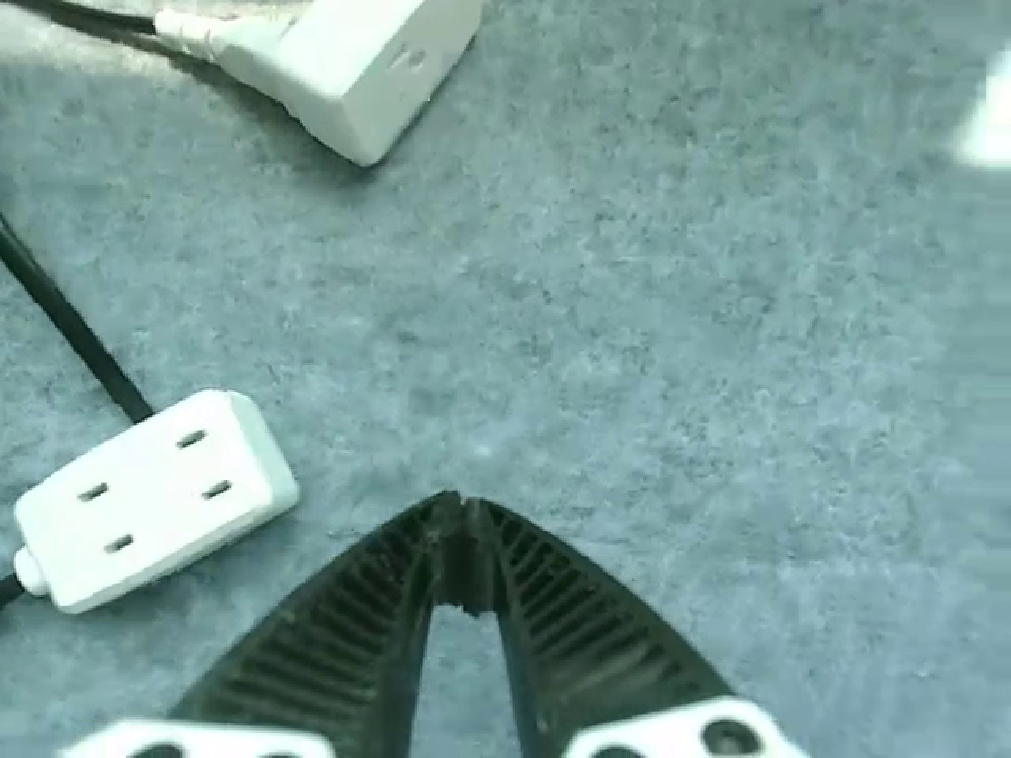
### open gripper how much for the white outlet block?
about 3.0 cm

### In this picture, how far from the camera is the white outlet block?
about 14.7 cm

